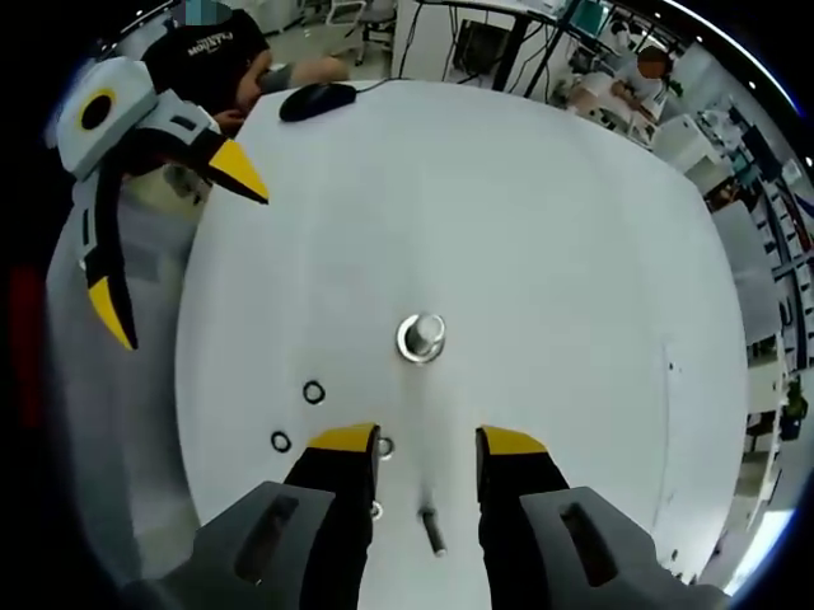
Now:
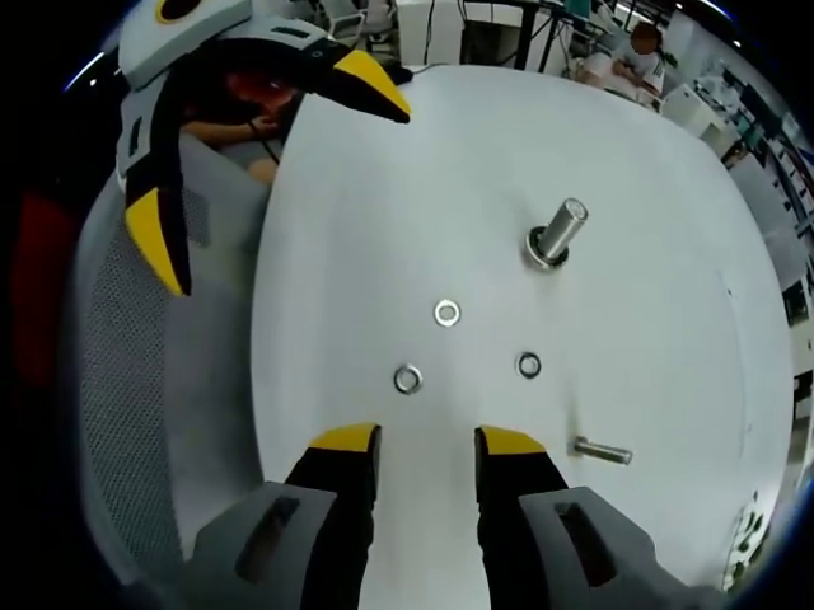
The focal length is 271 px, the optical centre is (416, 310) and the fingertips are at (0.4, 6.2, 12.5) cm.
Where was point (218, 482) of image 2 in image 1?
[160, 482]
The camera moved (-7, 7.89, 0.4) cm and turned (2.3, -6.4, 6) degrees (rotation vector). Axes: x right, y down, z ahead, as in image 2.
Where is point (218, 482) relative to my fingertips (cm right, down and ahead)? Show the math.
Match in image 1: (160, 482)
Lens distortion: too large to triangulate
Estimated depth ≈ 14.2 cm
Right of the camera ≈ -16.3 cm
Down from the camera ≈ 14.1 cm
From the fingertips = (right, down, depth) − fingertips = (-16.3, 14.1, 14.2) − (0.4, 6.2, 12.5) = (-16.7, 7.9, 1.7) cm
If I closed now, would that point be between the fingertips? no
